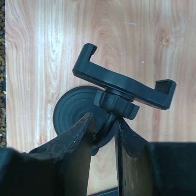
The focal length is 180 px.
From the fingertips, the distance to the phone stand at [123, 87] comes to 41 mm.
